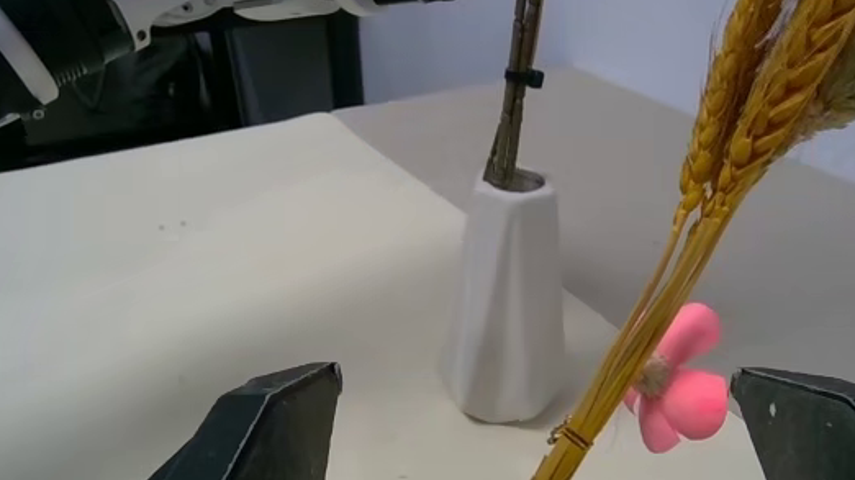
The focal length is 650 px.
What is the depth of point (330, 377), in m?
0.097
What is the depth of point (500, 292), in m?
0.333
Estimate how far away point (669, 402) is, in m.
0.189
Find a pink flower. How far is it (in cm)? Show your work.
Location: (677, 400)
Endpoints: (650, 360), (726, 408)
Apparent span = √((726 − 650)² + (408 − 360)²) = 90 px
Real span ≈ 2.5 cm
Depth = focal length × real span / apparent span = 650 × 2.5 / 90 = 18.1 cm
